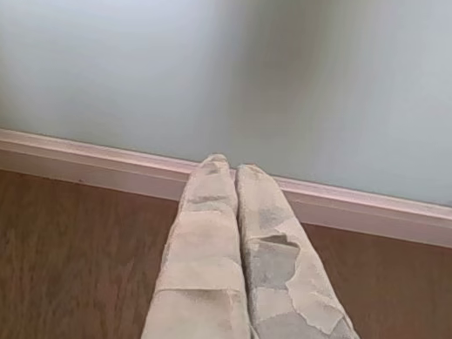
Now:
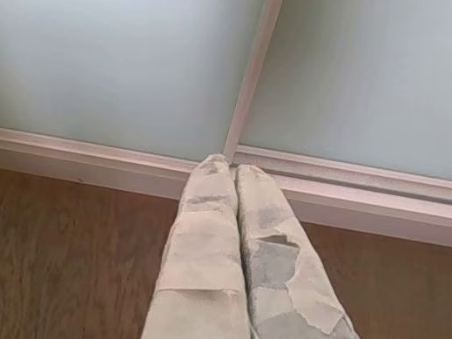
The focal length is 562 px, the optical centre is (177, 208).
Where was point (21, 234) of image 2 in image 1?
[21, 235]
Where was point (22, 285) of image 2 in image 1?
[22, 286]
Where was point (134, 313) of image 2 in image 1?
[134, 314]
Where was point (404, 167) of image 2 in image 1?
[405, 168]
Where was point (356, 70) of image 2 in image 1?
[358, 71]
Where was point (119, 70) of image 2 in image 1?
[120, 70]
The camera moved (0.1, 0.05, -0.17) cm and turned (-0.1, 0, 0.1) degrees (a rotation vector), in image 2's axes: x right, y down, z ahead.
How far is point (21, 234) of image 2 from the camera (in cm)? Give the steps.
Same point in image 1: (21, 235)
Lens distortion: small
Without the rotation = (21, 235) rotated by (0.1, 0, -0.1) degrees = (21, 234)
Disparity in x = 21 − 21 = 0 px, too small to triangulate
Depth ≈ 81.2 cm
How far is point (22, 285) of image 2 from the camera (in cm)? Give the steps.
Same point in image 1: (22, 286)
Lens distortion: small
Without the rotation = (22, 286) rotated by (0.1, 0, -0.1) degrees = (22, 285)
Disparity in x = 22 − 22 = 0 px, too small to triangulate
Depth ≈ 77.9 cm
